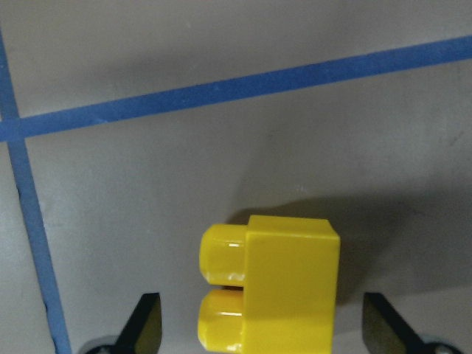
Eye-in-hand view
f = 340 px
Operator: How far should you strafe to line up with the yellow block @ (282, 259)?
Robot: right 6 millimetres
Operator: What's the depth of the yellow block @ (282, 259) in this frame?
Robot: 137 millimetres
